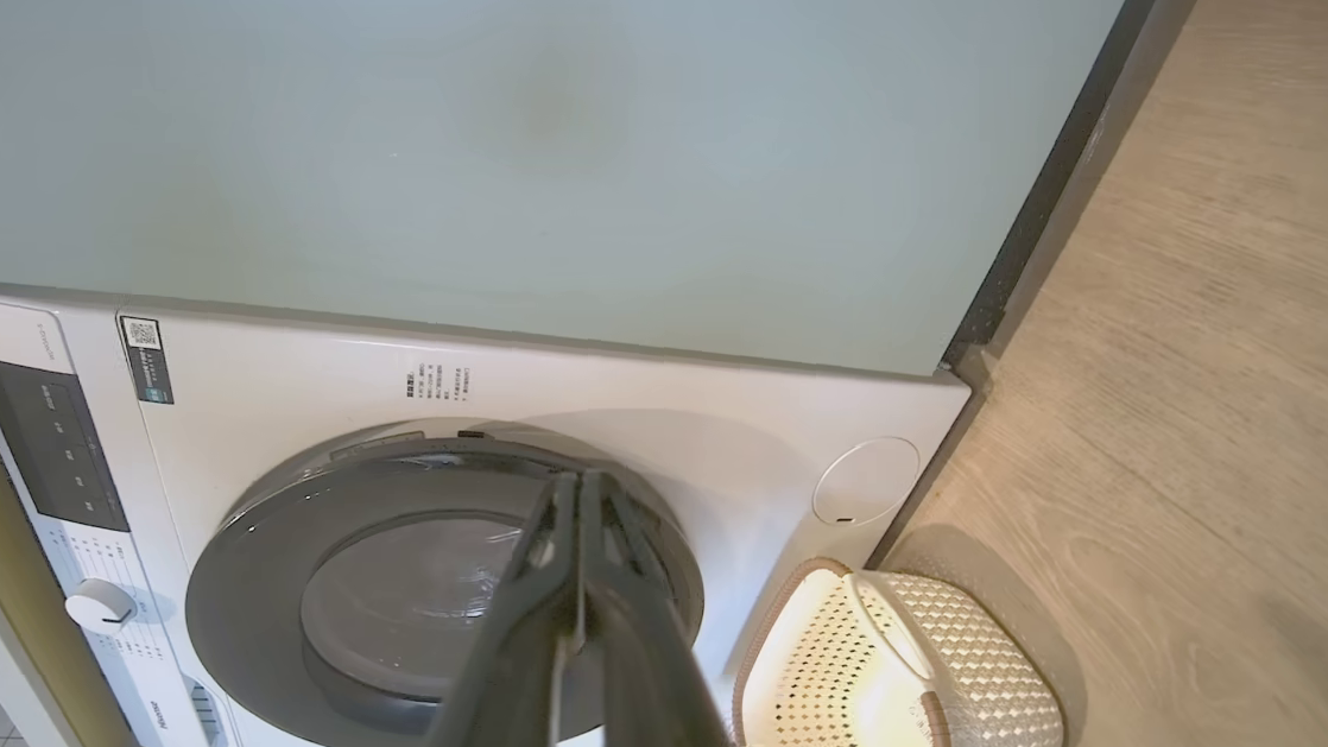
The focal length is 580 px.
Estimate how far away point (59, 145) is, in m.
0.32
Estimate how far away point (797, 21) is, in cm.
34.8
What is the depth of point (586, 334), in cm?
43.8
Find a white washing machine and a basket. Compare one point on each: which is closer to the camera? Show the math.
White washing machine: at (279, 467), depth ≈ 46.2 cm
Basket: at (897, 707), depth ≈ 61.4 cm
Depths: 46.2 < 61.4
Answer: white washing machine
